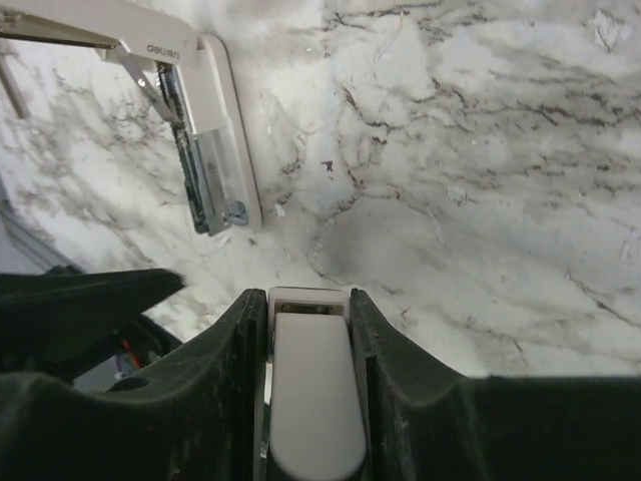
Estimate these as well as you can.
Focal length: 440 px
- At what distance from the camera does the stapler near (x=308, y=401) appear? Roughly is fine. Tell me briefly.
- 10 centimeters, roughly.
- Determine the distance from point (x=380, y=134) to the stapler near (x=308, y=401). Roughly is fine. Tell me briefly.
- approx 11 centimeters
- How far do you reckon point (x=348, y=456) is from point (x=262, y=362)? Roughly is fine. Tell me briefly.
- About 3 centimeters, straight-line.
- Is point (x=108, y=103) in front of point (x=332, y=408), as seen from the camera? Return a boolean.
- false
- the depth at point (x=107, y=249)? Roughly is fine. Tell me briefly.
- 42 centimeters from the camera.
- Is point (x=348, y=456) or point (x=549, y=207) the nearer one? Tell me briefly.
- Point (x=348, y=456) is closest.
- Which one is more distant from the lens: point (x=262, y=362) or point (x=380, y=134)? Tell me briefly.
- The farther one is point (x=380, y=134).
